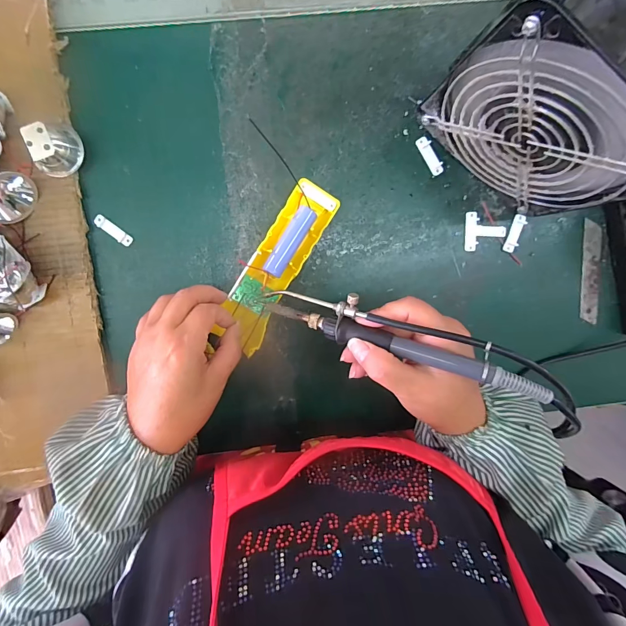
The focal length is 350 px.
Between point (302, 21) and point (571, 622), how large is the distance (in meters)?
0.456

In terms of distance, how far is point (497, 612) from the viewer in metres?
0.193

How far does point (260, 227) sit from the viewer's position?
0.323 metres

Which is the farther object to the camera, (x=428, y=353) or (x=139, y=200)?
(x=139, y=200)

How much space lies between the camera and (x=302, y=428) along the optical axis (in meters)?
0.355

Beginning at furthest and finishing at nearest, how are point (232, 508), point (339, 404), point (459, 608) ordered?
point (339, 404)
point (232, 508)
point (459, 608)

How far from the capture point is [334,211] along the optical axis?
0.317 metres

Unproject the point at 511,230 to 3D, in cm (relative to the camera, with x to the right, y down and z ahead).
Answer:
(19.1, -8.1, 35.6)

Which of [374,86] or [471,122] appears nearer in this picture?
[471,122]

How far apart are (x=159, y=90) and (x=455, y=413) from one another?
1.175 feet

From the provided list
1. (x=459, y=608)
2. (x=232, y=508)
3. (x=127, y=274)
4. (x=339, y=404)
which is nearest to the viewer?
(x=459, y=608)

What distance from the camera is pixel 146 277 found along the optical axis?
1.036ft

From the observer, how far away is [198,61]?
29.4 centimetres

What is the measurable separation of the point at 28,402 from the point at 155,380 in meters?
0.182

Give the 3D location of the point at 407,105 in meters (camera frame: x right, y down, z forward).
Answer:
(0.084, -0.191, 0.323)

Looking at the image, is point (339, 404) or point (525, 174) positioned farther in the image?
point (339, 404)

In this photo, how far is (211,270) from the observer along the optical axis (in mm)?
322

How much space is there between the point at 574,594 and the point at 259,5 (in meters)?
0.475

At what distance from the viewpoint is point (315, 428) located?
0.354m

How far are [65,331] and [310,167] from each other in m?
0.271

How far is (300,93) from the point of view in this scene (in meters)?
0.308

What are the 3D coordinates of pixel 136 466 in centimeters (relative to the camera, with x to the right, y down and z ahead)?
(-12.3, 10.6, 23.5)

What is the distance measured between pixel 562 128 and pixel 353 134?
6.16 inches
